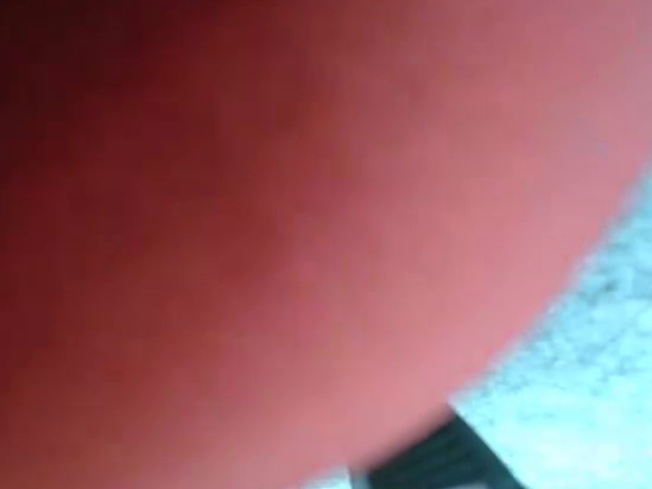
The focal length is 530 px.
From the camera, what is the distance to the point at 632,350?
13.4 cm

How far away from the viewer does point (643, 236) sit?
106 millimetres

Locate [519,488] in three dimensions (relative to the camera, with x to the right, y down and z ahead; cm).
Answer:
(2.8, 3.6, 7.8)

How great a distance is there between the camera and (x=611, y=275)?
4.51 inches

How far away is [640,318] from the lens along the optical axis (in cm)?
12.4

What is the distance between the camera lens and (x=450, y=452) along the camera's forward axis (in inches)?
3.44

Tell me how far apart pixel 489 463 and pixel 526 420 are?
9.6cm

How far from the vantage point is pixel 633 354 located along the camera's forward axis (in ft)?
0.445

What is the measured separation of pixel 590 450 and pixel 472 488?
126mm

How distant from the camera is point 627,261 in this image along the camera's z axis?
111mm

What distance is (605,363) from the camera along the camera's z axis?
140 millimetres

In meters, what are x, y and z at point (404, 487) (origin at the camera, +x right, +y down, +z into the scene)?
(0.012, 0.037, 0.081)

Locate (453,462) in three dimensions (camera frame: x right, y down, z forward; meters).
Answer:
(0.020, 0.035, 0.085)

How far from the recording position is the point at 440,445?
0.090 m

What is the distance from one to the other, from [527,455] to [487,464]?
0.121m
